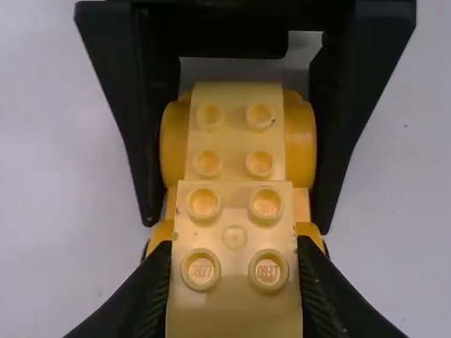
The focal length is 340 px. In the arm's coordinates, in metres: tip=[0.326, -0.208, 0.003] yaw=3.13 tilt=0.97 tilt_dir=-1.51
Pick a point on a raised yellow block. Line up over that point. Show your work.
Raised yellow block: pixel (234, 304)
Where the gripper would land: (235, 257)
Gap right in the picture: about 0.001 m
Gap up in the picture: about -0.013 m
Picture right, in the arm's axes = (cos(yaw), sin(yaw)) = (cos(3.13), sin(3.13)) = (-1.000, 0.012)
Picture up, in the arm's axes = (-sin(yaw), cos(yaw)) = (-0.012, -1.000)
Move = gap right * picture right + gap up * picture up = 0.001 * (-1.000, 0.012) + (-0.013) * (-0.012, -1.000) = (-0.001, 0.013) m
Target = tip + move = (0.326, -0.208) + (-0.001, 0.013) = (0.325, -0.195) m
Length of the move = sqrt((-0.001)^2 + 0.013^2) = 0.013 m
Lined up already (within 0.02 m)? 0.013 < 0.02, so yes
